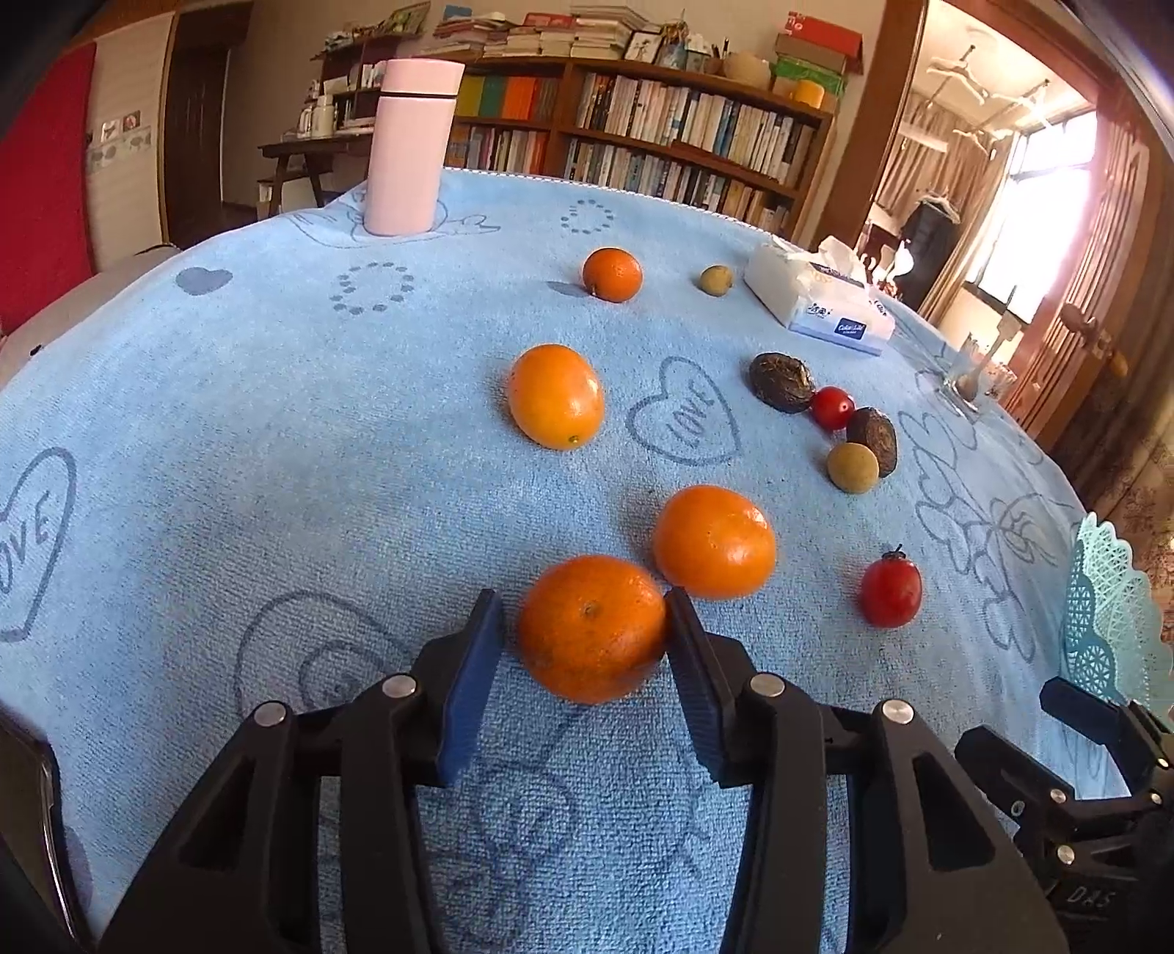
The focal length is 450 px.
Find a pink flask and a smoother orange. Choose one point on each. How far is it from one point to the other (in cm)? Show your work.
Pink flask: pixel (417, 114), depth: about 23.7 cm
Smoother orange: pixel (552, 389), depth: about 16.0 cm
Difference in the image plane: about 26.9 cm
Depth difference = 23.7 - 16.0 = 7.7 cm
Distance = sqrt(difference in the image plane^2 + depth difference^2) = sqrt(26.9^2 + 7.7^2) = 28.0 cm
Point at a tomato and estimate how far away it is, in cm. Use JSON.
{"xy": [890, 588], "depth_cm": 14.1}
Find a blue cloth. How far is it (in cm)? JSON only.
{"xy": [266, 475], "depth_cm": 12.8}
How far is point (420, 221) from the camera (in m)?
0.318
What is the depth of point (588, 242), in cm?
34.8
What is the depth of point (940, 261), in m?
2.873
